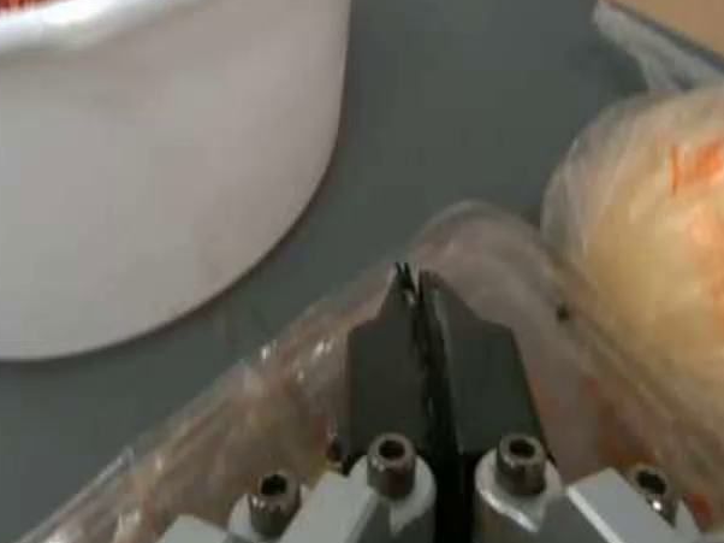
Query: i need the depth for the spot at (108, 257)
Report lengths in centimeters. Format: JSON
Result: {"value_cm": 15.4}
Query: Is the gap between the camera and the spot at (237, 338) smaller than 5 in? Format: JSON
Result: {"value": false}
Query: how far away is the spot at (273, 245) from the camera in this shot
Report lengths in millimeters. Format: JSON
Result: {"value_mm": 208}
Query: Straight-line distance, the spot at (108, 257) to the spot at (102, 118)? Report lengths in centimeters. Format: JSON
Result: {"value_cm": 3.4}
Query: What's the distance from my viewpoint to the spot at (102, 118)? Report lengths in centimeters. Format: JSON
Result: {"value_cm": 13.0}
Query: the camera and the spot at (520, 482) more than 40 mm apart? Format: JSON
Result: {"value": true}
